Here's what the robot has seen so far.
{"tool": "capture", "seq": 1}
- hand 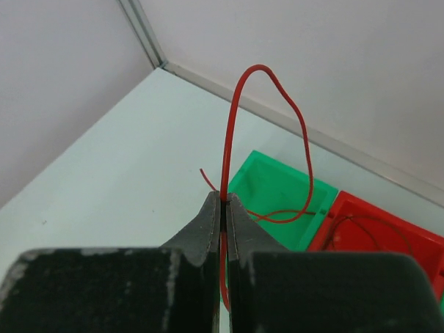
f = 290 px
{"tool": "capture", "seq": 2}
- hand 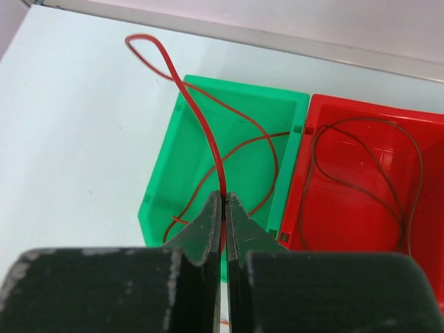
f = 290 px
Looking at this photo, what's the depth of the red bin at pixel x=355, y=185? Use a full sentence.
The red bin at pixel x=355, y=185 is at a depth of 28.8 centimeters.

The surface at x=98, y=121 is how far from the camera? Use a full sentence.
In camera coordinates, the surface at x=98, y=121 has a depth of 38.6 centimeters.

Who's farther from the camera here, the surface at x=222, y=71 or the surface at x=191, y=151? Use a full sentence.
As for the surface at x=222, y=71 and the surface at x=191, y=151, the farther away is the surface at x=222, y=71.

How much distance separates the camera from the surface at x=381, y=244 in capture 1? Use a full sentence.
The distance from the camera to the surface at x=381, y=244 in capture 1 is 34.2 centimeters.

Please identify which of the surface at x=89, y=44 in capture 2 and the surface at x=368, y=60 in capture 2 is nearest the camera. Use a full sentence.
In the depth comparison of the surface at x=89, y=44 in capture 2 and the surface at x=368, y=60 in capture 2, the closer one is the surface at x=368, y=60 in capture 2.

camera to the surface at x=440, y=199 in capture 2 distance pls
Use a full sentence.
The camera's distance to the surface at x=440, y=199 in capture 2 comes out to 21.8 centimeters.

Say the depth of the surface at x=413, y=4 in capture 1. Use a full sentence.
Looking through the camera, the surface at x=413, y=4 in capture 1 is about 24.6 centimeters away.

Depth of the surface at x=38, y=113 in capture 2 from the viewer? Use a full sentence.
Seen from the camera, the surface at x=38, y=113 in capture 2 lies at a depth of 41.3 centimeters.

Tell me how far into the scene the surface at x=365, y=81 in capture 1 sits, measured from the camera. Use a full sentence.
The z-distance from the camera to the surface at x=365, y=81 in capture 1 is 34.1 centimeters.

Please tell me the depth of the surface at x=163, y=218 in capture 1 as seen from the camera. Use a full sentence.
The scene depth at the surface at x=163, y=218 in capture 1 is 45.4 centimeters.

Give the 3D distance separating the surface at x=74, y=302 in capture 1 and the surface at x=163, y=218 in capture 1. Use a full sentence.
The estimated distance from the surface at x=163, y=218 in capture 1 to the surface at x=74, y=302 in capture 1 is 43.5 centimeters.

